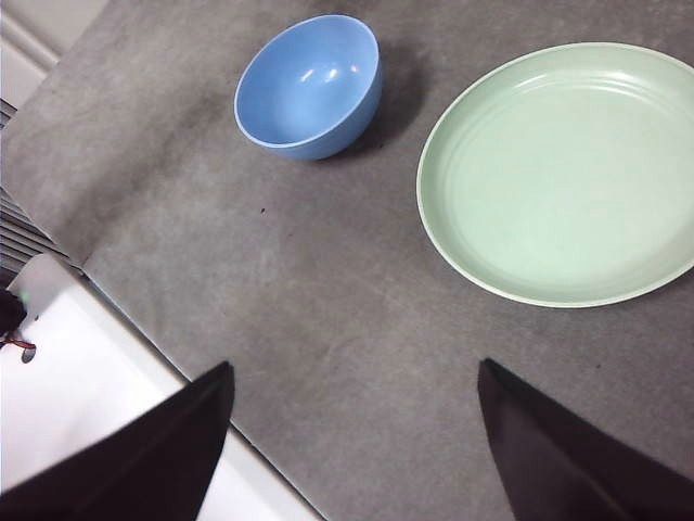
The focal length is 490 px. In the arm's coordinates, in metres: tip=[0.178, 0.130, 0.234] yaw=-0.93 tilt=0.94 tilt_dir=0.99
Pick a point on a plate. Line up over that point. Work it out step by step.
Plate: pixel (564, 174)
Going straight down, the gripper lands at: (500, 462)
Gap right in the image ≈ 0.069 m
Gap up in the image ≈ 0.186 m
Image right, in the arm's axes = (cos(yaw), sin(yaw)) = (cos(-0.93), sin(-0.93)) = (0.598, -0.802)
Image up, in the arm's axes = (-sin(yaw), cos(yaw)) = (0.802, 0.598)
Move = gap right × image right + gap up × image up = 0.069 × (0.598, -0.802) + 0.186 × (0.802, 0.598) = (0.190, 0.056) m
Goal = tip + move = (0.178, 0.130) + (0.190, 0.056) = (0.368, 0.186) m
Length of the move = √(0.190² + 0.056²) = 0.198 m
Lined up already (within 0.02 m)? 0.198 ≥ 0.02, so no
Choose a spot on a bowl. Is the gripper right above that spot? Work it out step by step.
Bowl: pixel (308, 86)
Going straight down, the gripper lands at: (500, 462)
Gap right in the image ≈ -0.131 m
Gap up in the image ≈ 0.332 m
Image right, in the arm's axes = (cos(yaw), sin(yaw)) = (cos(-0.93), sin(-0.93)) = (0.598, -0.802)
Image up, in the arm's axes = (-sin(yaw), cos(yaw)) = (0.802, 0.598)
Move = gap right × image right + gap up × image up = -0.131 × (0.598, -0.802) + 0.332 × (0.802, 0.598) = (0.188, 0.304) m
Goal = tip + move = (0.178, 0.130) + (0.188, 0.304) = (0.366, 0.434) m
Length of the move = √(0.188² + 0.304²) = 0.357 m
Lined up (within 0.02 m)? 0.357 ≥ 0.02, so no
